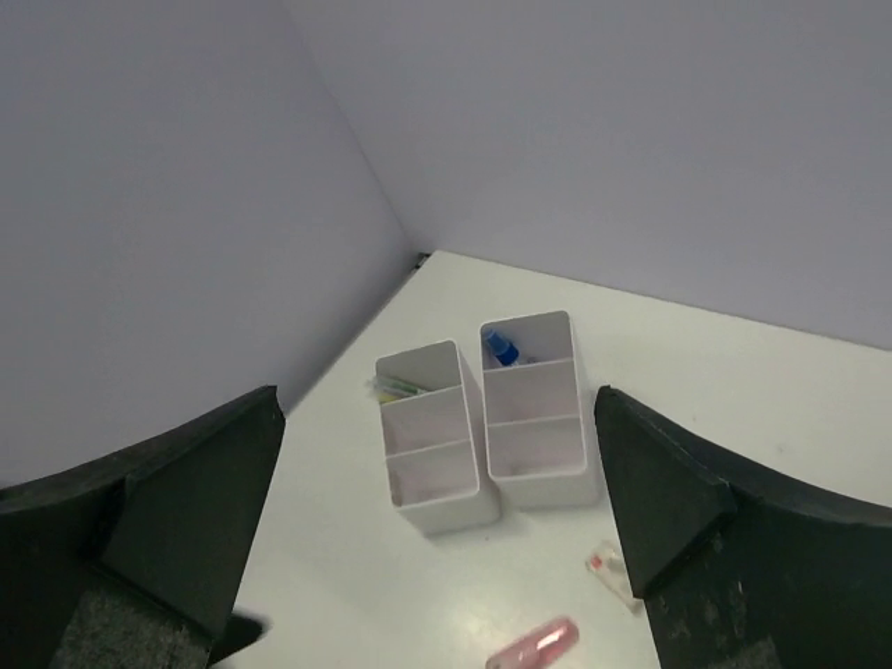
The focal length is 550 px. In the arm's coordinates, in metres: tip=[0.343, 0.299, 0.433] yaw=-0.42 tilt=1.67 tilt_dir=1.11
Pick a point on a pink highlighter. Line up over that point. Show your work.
Pink highlighter: at (537, 648)
Where the gripper would land: below the picture
Error right in the picture ≈ -0.079 m
Error up in the picture ≈ 0.051 m
Picture right, in the arm's axes = (cos(yaw), sin(yaw)) = (cos(-0.42), sin(-0.42)) = (0.913, -0.408)
Picture up, in the arm's axes = (-sin(yaw), cos(yaw)) = (0.408, 0.913)
Move = error right × picture right + error up × picture up = -0.079 × (0.913, -0.408) + 0.051 × (0.408, 0.913) = (-0.051, 0.079) m
New position = tip + move = (0.343, 0.299) + (-0.051, 0.079) = (0.292, 0.378) m
Distance to move = √((-0.051)² + 0.079²) = 0.094 m
Already lined up (within 0.02 m)? 0.094 ≥ 0.02, so no
